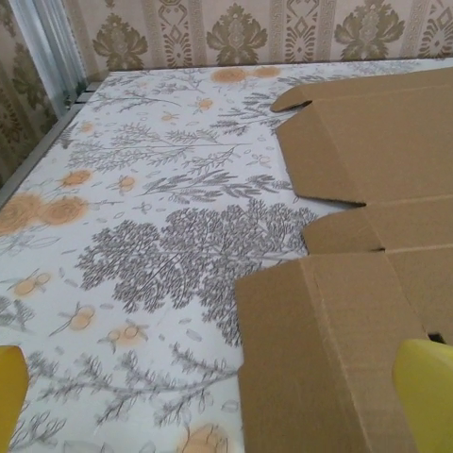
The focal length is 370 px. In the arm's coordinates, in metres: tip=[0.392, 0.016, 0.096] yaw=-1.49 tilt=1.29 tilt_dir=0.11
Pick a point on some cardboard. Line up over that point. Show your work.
Cardboard: pixel (331, 349)
Spot straight below the gripper: below the image
Offset right in the image ≈ 0.046 m
Offset up in the image ≈ 0.032 m
Image right, in the arm's axes = (cos(yaw), sin(yaw)) = (cos(-1.49), sin(-1.49)) = (0.081, -0.997)
Image up, in the arm's axes = (-sin(yaw), cos(yaw)) = (0.997, 0.081)
Move = offset right * image right + offset up * image up = 0.046 * (0.081, -0.997) + 0.032 * (0.997, 0.081) = (0.036, -0.043) m
Target = tip + move = (0.392, 0.016) + (0.036, -0.043) = (0.428, -0.027) m
Distance to move = sqrt(0.036^2 + (-0.043)^2) = 0.056 m
Lined up before the move (within 0.02 m)? 0.056 >= 0.02, so no
